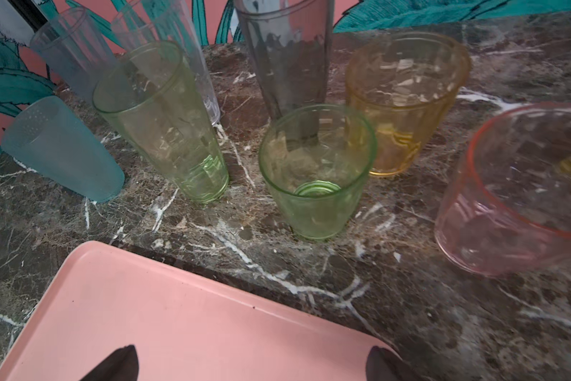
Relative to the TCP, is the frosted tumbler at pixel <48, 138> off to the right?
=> No
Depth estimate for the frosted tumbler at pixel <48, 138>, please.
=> 25.9 cm or so.
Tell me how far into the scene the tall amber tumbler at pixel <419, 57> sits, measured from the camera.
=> 19.6 cm.
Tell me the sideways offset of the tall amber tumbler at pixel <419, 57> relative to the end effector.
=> My estimate is 14.0 cm right.
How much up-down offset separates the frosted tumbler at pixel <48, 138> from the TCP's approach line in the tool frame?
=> Estimate: 4.6 cm up.
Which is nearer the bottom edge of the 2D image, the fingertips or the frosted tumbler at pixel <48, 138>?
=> The fingertips are closer to the bottom edge than the frosted tumbler at pixel <48, 138>.
